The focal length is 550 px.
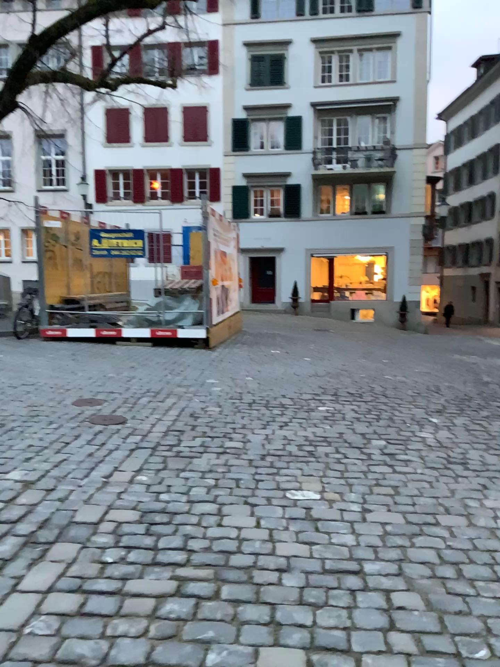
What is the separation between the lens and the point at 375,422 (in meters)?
4.80

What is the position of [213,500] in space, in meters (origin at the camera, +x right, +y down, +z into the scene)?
(-0.20, 0.99, 3.13)

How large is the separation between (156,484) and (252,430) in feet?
4.41

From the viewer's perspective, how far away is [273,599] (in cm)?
219

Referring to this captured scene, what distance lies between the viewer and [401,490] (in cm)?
333

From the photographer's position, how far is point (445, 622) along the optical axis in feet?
6.82

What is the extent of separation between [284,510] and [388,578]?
77 cm

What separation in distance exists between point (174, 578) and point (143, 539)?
1.27ft

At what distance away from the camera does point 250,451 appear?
13.2 feet

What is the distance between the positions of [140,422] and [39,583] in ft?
7.75

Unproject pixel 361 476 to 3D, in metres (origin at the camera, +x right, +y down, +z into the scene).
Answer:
(0.73, 0.97, 3.55)

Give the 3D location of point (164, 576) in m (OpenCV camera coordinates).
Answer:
(-0.36, 1.07, 2.36)

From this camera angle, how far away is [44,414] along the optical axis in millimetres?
4754

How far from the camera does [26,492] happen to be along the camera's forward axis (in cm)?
317

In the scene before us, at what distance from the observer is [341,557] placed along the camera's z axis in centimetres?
253

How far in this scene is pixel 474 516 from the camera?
2.97 metres

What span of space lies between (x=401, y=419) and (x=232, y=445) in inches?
64.9
